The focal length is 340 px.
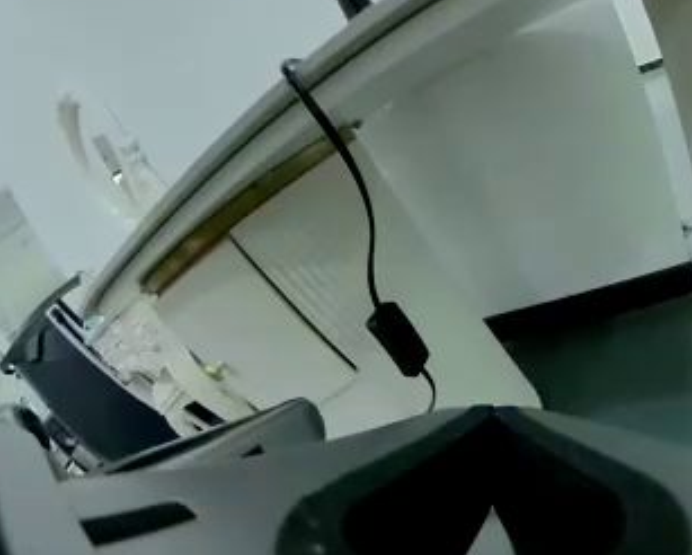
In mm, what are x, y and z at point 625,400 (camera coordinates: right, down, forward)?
(554, 284, 535)

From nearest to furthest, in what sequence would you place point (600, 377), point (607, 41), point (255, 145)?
point (255, 145) → point (607, 41) → point (600, 377)

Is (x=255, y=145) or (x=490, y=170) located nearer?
(x=255, y=145)

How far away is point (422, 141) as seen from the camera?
0.693m

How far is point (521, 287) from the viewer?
0.792 m

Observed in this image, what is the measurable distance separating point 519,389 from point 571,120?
575mm

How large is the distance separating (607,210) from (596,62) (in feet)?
1.044

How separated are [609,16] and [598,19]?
21 millimetres

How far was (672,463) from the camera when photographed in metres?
0.047

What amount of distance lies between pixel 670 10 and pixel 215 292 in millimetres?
518

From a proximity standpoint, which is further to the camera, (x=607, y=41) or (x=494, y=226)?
(x=494, y=226)

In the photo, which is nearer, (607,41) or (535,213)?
(607,41)

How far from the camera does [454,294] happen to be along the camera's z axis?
1.810ft

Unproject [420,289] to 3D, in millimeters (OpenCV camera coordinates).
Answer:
(107, 19, 501)

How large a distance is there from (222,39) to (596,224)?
100.1 cm

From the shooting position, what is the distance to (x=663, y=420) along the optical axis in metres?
0.443

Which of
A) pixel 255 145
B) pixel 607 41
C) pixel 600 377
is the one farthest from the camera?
pixel 600 377

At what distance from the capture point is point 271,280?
16.19 inches

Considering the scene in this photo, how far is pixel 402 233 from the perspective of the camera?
0.494 meters

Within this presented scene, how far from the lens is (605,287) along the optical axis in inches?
26.39

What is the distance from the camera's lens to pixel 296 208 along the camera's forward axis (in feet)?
1.317

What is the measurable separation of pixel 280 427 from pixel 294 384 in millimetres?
339

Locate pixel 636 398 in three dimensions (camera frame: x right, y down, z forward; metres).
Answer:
(0.570, 0.277, 0.516)
